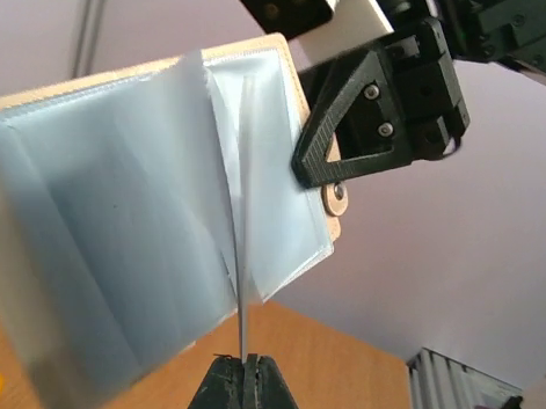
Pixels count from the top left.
distance from camera to the point at <5, 213> = 113 mm.
distance from the point at <372, 141> to the point at <122, 365> = 165 mm.
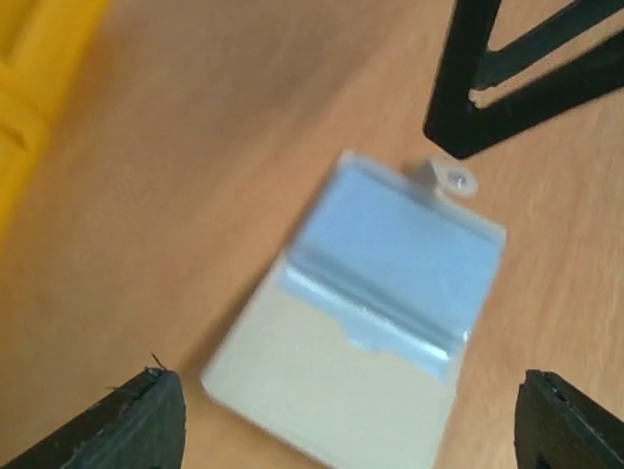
distance from camera to the point at <279, 430> = 237 mm.
distance from the point at <279, 430> to the point at <586, 253> = 205 mm.
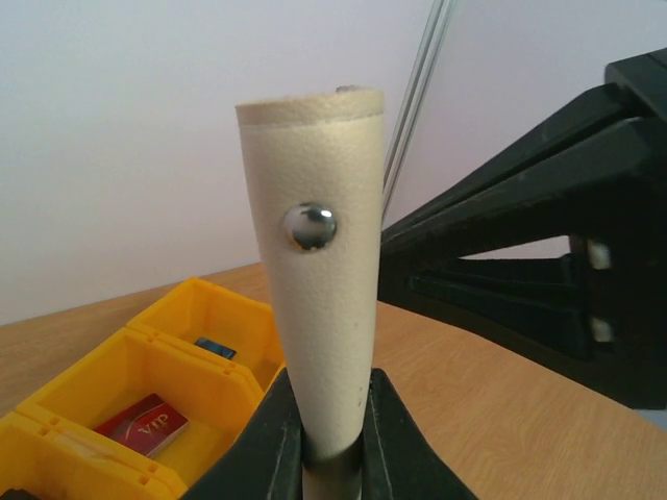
distance from camera to the point at <31, 322> = 496 mm.
distance from the point at <294, 42> to the point at <586, 334> = 583 mm.
